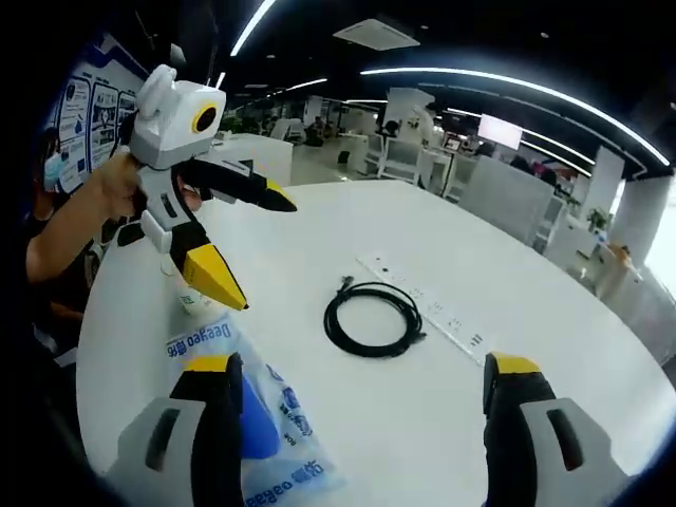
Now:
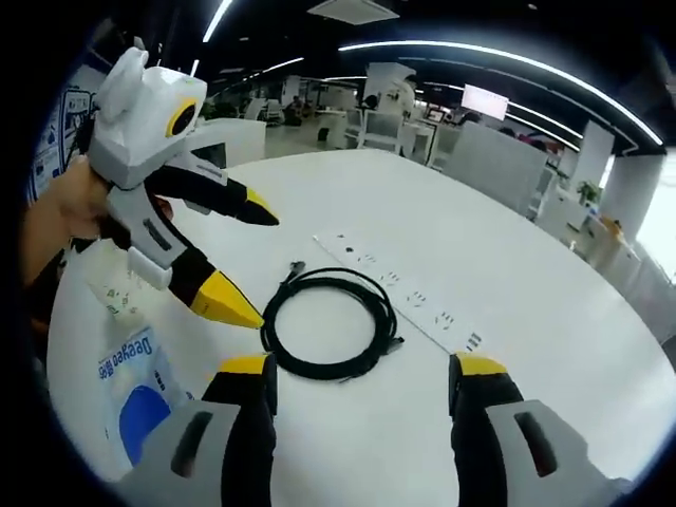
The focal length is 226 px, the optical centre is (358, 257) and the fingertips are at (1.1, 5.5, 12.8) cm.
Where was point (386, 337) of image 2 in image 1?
[414, 332]
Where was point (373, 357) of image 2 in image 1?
[406, 344]
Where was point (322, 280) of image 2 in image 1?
[368, 291]
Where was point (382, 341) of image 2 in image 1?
[411, 334]
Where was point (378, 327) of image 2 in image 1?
[409, 325]
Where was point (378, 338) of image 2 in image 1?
[409, 332]
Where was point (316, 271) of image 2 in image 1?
[362, 284]
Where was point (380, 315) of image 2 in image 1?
[410, 317]
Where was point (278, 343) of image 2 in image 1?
[340, 331]
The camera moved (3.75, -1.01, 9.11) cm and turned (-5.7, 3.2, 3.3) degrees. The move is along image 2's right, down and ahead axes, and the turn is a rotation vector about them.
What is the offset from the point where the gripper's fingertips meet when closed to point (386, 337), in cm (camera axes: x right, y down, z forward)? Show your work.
In image 1: (414, 332)
Lens distortion: small
With the camera's turn undone = (414, 332) rotated by (5.7, -3.2, -3.3) degrees = (403, 304)
Disparity in y = 304 - 337 = -33 px
Pixels from centre = 304 - 257 = 47 px
Depth = (focal length * move down - pixels from centre * move ahead) / disparity = (226 * (-1.01) - 47 * 9.11) / (-33) = (-228.26 - 428.17) / (-33) = -656.43 / (-33) = 19.9 cm
Right of the camera: about 2.6 cm
Down from the camera: about 7.4 cm
From the fingertips = (right, down, depth) - fingertips = (2.6, 7.4, 19.9) - (1.1, 5.5, 12.8) = (1.5, 1.9, 7.1) cm
Would closing now pinch that exact spot? no
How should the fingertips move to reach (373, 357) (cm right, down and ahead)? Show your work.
In image 1: (406, 344)
Lens distortion: small
With the camera's turn undone = (406, 344) rotated by (5.7, -3.2, -3.3) degrees = (396, 316)
Disparity in y = 316 - 357 = -41 px
Pixels from centre = 316 - 257 = 59 px
Depth = (focal length * move down - pixels from centre * move ahead) / disparity = (226 * (-1.01) - 59 * 9.11) / (-41) = (-228.26 - 537.49) / (-41) = -765.75 / (-41) = 18.7 cm
Right of the camera: about 1.3 cm
Down from the camera: about 8.9 cm
From the fingertips = (right, down, depth) - fingertips = (1.3, 8.9, 18.7) - (1.1, 5.5, 12.8) = (0.2, 3.4, 5.9) cm
Would closing now pinch that exact spot? no
